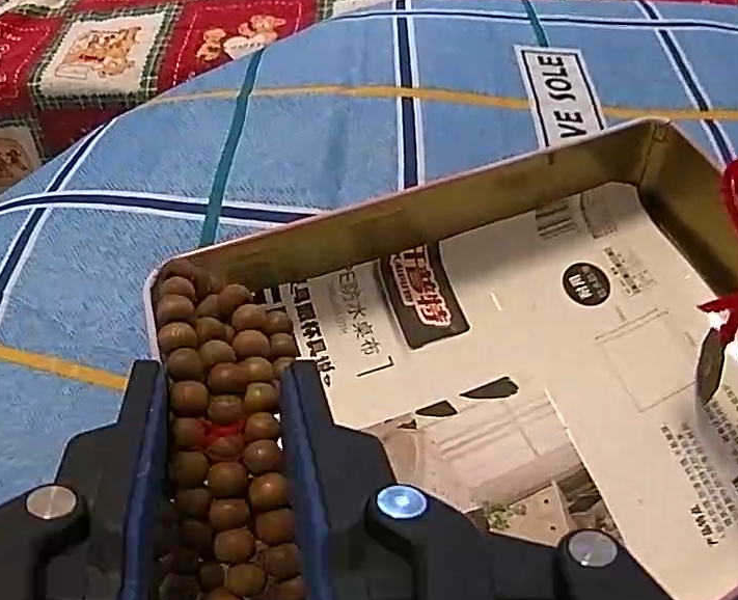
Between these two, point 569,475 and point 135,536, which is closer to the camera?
point 135,536

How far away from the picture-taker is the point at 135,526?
7.7 centimetres

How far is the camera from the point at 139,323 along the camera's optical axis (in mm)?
215

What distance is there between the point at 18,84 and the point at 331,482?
400mm

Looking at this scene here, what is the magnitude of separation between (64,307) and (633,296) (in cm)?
21.0

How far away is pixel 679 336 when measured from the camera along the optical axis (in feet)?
0.699

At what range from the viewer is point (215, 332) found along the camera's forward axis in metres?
0.129

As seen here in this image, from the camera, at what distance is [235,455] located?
0.115 metres

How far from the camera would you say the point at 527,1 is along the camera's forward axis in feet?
1.139

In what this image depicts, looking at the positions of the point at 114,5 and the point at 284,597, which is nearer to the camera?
the point at 284,597

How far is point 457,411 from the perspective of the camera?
0.201 metres

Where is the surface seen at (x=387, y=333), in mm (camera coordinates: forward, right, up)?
(216, 6, -11)

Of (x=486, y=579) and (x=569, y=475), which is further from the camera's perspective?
(x=569, y=475)

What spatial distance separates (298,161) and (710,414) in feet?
0.623

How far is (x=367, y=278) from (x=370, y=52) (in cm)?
14.4

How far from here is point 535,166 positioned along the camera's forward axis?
213mm

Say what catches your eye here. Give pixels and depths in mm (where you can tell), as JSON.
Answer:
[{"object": "blue checked cloth", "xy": [419, 90], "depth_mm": 288}, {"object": "coiled brown wooden bead bracelet", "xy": [224, 433]}, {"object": "small dark pendant", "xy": [709, 365], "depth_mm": 191}]

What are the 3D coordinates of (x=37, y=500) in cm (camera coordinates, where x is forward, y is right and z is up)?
(7.4, -4.2, -2.8)
